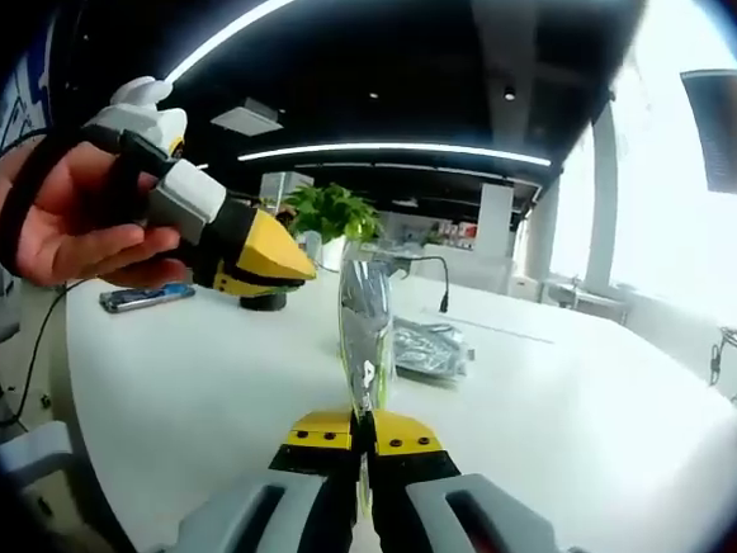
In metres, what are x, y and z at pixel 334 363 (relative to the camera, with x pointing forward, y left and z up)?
(0.272, 0.036, -0.091)

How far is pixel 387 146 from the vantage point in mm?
3938

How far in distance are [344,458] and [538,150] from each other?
4.308 meters

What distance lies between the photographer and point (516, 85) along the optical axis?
192.6 cm

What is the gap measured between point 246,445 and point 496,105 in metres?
3.475

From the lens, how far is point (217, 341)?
26.1cm

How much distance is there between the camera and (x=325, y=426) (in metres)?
0.086

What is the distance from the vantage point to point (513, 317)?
609 millimetres

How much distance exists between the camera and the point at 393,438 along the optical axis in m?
0.080

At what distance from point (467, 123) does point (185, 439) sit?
3.882 metres

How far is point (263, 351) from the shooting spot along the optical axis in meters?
0.265

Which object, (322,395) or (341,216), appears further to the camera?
(341,216)

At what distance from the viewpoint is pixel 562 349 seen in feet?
1.272

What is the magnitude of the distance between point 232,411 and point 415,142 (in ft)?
13.843

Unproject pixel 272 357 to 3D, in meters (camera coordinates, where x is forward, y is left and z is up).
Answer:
(0.259, 0.101, -0.084)

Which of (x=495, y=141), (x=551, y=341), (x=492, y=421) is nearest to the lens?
(x=492, y=421)

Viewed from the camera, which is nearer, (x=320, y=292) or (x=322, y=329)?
(x=322, y=329)

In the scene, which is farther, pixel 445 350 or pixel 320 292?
pixel 320 292

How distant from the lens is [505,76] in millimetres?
1865

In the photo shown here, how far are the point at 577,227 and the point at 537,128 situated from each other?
1363mm

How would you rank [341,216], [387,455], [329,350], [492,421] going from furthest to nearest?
[341,216] > [329,350] > [492,421] > [387,455]

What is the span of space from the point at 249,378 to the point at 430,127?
13.054 ft

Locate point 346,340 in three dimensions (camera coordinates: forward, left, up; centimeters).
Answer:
(11.9, 1.0, -2.9)
